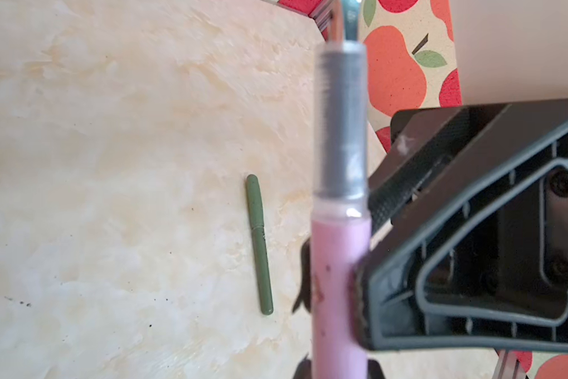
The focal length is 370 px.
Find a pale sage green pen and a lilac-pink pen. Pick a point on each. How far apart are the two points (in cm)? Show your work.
Pale sage green pen: pixel (253, 180), depth: about 41.2 cm
Lilac-pink pen: pixel (339, 213), depth: about 6.9 cm
Offset in the image plane: about 9.3 cm
Depth offset = 41.2 - 6.9 = 34.3 cm
Straight-line distance = sqrt(offset in the image plane^2 + depth offset^2) = sqrt(9.3^2 + 34.3^2) = 35.5 cm
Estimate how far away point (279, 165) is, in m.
0.477
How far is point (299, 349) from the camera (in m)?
0.360
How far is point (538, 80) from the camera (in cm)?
12.0
